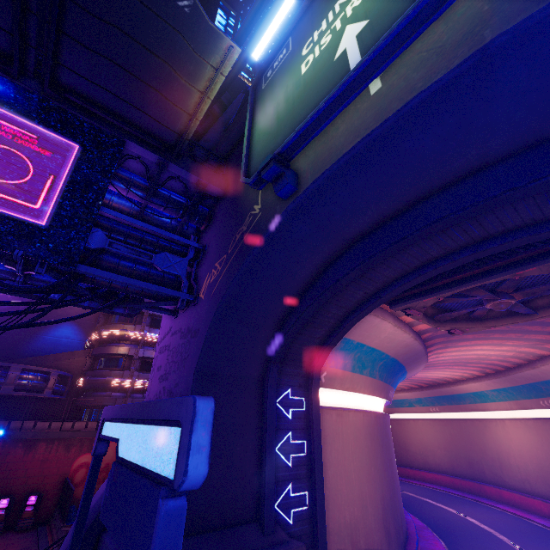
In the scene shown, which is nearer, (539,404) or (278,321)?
(278,321)

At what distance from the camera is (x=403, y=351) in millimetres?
15070

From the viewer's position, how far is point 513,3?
379cm

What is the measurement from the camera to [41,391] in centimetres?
2436

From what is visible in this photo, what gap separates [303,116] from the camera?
6.32m

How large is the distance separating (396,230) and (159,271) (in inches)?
311

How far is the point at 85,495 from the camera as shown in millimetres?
5891

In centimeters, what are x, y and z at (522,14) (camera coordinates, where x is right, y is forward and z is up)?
(327, 364, 346)

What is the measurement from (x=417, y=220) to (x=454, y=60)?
10.9 ft

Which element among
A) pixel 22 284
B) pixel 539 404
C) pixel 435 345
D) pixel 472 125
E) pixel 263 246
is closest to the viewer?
pixel 472 125

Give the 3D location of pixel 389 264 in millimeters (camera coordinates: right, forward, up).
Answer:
(3494, 8375, 327)

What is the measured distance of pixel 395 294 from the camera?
933cm

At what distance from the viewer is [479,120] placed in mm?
4953

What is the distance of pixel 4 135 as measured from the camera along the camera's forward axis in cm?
711

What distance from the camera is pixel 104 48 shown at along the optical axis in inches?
288

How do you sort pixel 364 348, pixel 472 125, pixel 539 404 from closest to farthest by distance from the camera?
pixel 472 125 → pixel 364 348 → pixel 539 404

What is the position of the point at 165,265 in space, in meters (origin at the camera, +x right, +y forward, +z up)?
(-3.84, 9.64, 0.35)

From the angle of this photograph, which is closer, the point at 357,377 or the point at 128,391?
the point at 357,377

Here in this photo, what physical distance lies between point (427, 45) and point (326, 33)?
9.76ft

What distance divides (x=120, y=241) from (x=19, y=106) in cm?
430

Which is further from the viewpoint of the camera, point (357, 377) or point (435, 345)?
point (435, 345)

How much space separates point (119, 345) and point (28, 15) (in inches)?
1082

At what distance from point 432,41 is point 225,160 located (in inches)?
367
